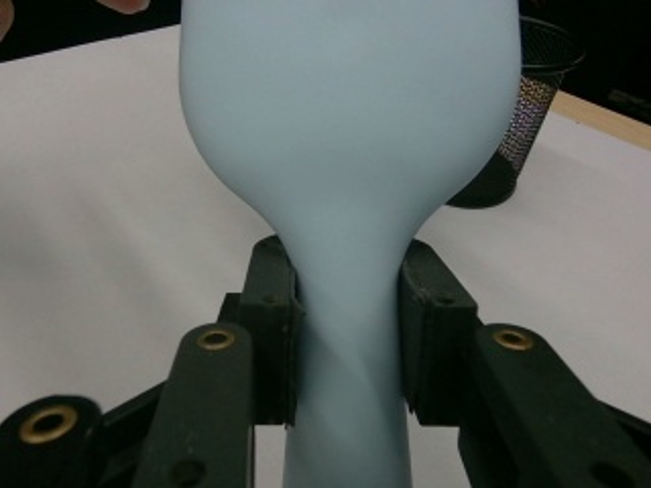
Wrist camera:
The camera is separated from pixel (359, 397) by 9 centimeters.
The scene depth at pixel (468, 434) is 8 centimeters.
Checking pixel (613, 226) against pixel (15, 389), the farther from the camera turns out to be pixel (613, 226).
Looking through the camera, pixel (304, 267) is about 9 centimeters away.
The straight-line distance between pixel (15, 389) and pixel (546, 251) is 29 centimeters.
The image puts pixel (230, 247) at a depth of 26 centimeters.
